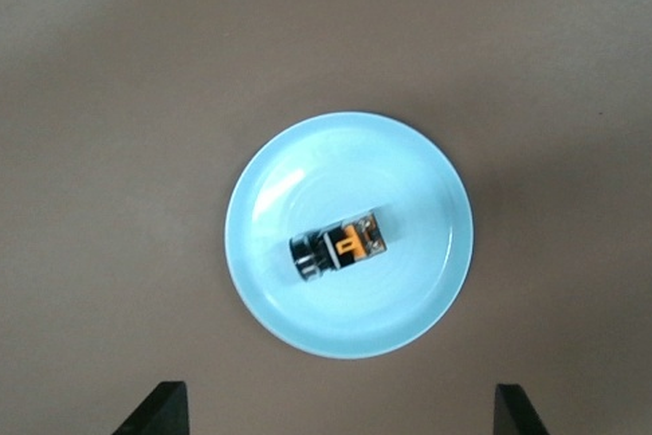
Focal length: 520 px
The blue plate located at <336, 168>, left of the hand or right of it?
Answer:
left
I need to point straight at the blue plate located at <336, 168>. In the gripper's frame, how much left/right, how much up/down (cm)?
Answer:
left by 1.9 / up by 7.7
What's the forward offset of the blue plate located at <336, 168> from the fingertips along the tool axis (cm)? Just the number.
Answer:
23.9
